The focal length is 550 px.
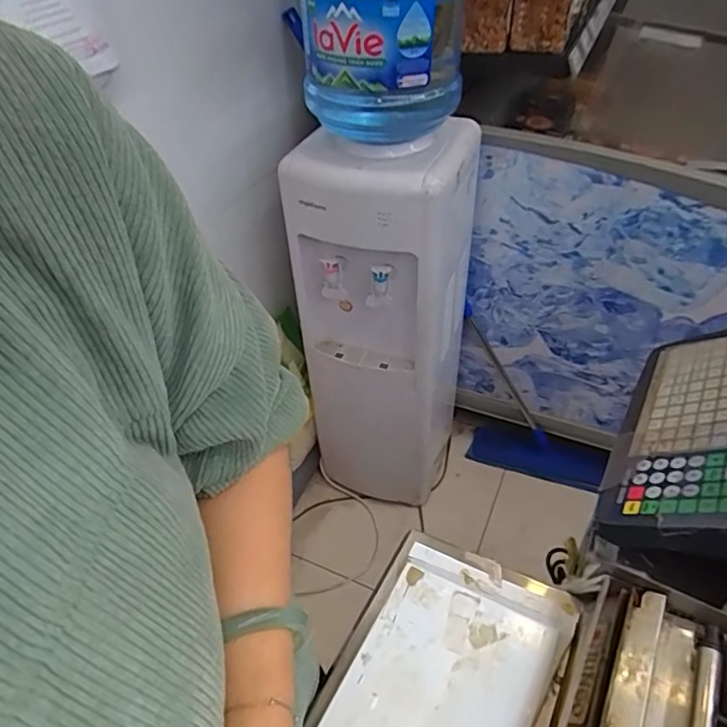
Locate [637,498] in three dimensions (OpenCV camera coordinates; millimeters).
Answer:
(254, 125, 508)

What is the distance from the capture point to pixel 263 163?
4.990 ft

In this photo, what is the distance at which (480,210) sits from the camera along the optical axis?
1.24 meters

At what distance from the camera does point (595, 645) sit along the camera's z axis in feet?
1.26

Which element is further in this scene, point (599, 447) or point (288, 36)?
point (599, 447)

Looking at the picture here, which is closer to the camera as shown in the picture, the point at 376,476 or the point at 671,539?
the point at 671,539

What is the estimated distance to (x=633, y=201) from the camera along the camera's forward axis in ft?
3.41

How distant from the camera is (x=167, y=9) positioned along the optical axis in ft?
5.03

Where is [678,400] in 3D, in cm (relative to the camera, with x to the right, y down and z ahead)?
(33.1, 3.9, 57.8)

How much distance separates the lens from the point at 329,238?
1.02m

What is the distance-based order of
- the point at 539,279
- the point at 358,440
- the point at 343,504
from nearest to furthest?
the point at 539,279, the point at 358,440, the point at 343,504

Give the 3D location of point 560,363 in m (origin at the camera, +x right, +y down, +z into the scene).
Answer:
(0.492, 0.001, 1.370)

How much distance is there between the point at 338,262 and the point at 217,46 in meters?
0.86

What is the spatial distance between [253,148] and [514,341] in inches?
35.01

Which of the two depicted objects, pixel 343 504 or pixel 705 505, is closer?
pixel 705 505

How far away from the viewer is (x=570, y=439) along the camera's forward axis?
4.931 ft

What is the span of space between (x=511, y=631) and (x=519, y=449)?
1.21 metres

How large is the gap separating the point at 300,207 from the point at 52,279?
0.86m

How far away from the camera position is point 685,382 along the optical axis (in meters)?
0.58

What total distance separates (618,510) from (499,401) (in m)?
1.05

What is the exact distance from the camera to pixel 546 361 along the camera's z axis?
138.7 cm

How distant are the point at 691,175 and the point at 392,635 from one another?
99.7 cm

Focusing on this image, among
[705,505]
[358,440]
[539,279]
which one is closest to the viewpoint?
[705,505]
